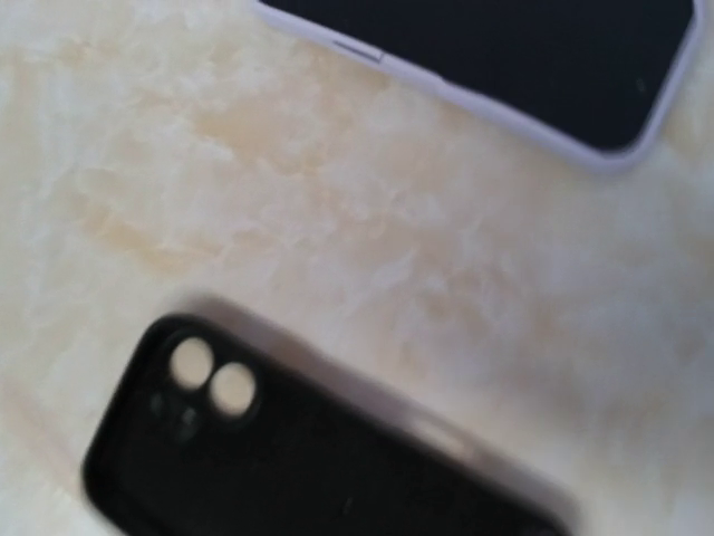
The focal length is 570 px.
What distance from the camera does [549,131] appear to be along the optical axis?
0.538ft

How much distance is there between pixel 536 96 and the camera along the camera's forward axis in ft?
0.543

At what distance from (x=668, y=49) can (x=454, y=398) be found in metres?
0.128

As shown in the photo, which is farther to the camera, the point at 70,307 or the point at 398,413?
the point at 70,307

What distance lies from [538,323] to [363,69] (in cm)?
10.4

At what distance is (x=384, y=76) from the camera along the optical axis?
191 mm

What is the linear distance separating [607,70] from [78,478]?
22.8 centimetres

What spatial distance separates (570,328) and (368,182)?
0.259 ft

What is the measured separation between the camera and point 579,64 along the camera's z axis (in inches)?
6.44

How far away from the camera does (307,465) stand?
6.73 inches

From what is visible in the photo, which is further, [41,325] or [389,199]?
[41,325]

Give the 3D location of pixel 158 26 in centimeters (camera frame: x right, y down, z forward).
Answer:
(-7.9, -10.0, 21.7)

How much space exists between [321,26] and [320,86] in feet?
0.069

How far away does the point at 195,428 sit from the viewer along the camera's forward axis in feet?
0.595

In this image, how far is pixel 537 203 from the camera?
0.565 feet

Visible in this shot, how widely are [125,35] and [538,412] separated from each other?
0.705 feet

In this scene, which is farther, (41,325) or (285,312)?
(41,325)

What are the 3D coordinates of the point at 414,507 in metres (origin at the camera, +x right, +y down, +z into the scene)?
(0.019, 0.071, 0.162)

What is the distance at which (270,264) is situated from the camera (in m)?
0.188

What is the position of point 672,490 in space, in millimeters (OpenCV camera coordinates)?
(95, 66, 149)

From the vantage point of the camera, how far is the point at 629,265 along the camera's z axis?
163mm
